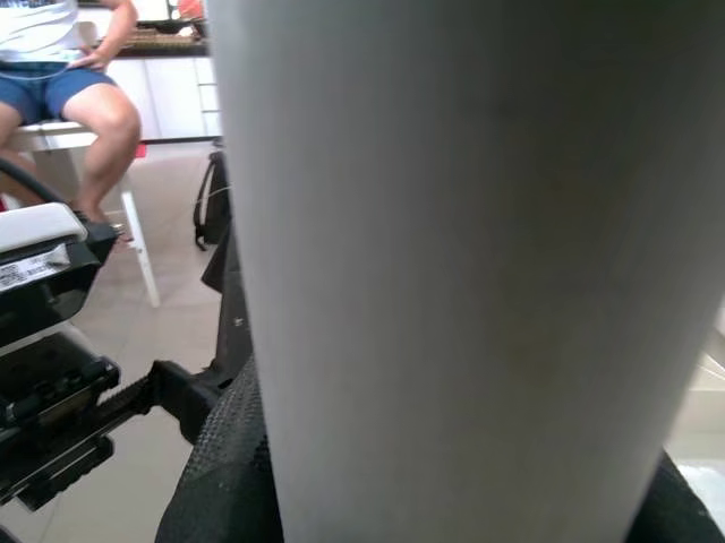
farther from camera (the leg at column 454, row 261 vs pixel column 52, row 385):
Pixel column 52, row 385.
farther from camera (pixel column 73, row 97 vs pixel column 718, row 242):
Pixel column 73, row 97.
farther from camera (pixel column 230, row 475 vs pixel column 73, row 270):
Pixel column 73, row 270.
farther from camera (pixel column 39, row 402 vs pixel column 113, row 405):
Pixel column 113, row 405.
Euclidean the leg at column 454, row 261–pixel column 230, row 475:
41 millimetres.
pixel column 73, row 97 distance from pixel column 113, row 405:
1107 millimetres.
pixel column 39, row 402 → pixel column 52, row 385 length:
6 millimetres.
